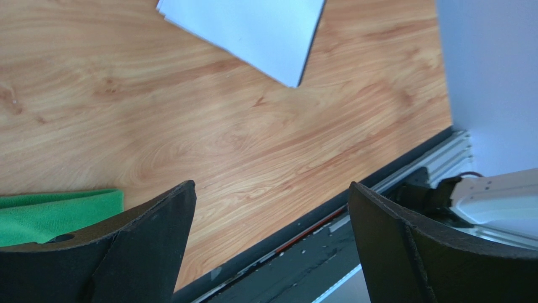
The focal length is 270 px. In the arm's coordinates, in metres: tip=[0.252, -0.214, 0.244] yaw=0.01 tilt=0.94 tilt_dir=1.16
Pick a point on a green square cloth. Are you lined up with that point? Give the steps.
Green square cloth: pixel (56, 211)
Spot straight below the gripper: (182, 161)
Offset right in the image ≈ -0.130 m
Offset up in the image ≈ -0.048 m
Image right, in the arm's axes = (cos(yaw), sin(yaw)) = (cos(0.01), sin(0.01)) = (1.000, 0.010)
Image up, in the arm's axes = (-sin(yaw), cos(yaw)) = (-0.010, 1.000)
Move = offset right * image right + offset up * image up = -0.130 * (1.000, 0.010) + (-0.048) * (-0.010, 1.000) = (-0.130, -0.049) m
Goal = tip + move = (0.252, -0.214) + (-0.130, -0.049) = (0.122, -0.263) m
Length of the move = sqrt((-0.130)^2 + (-0.049)^2) = 0.139 m
Lined up (within 0.02 m)? 0.139 >= 0.02, so no
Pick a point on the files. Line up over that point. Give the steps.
Files: pixel (252, 28)
Spot straight below the gripper: (182, 161)
Offset right in the image ≈ 0.097 m
Offset up in the image ≈ 0.191 m
Image right, in the arm's axes = (cos(yaw), sin(yaw)) = (cos(0.01), sin(0.01)) = (1.000, 0.010)
Image up, in the arm's axes = (-sin(yaw), cos(yaw)) = (-0.010, 1.000)
Move = offset right * image right + offset up * image up = 0.097 * (1.000, 0.010) + 0.191 * (-0.010, 1.000) = (0.095, 0.192) m
Goal = tip + move = (0.252, -0.214) + (0.095, 0.192) = (0.347, -0.022) m
Length of the move = sqrt(0.095^2 + 0.192^2) = 0.214 m
Lined up before moving (within 0.02 m)? 0.214 >= 0.02, so no
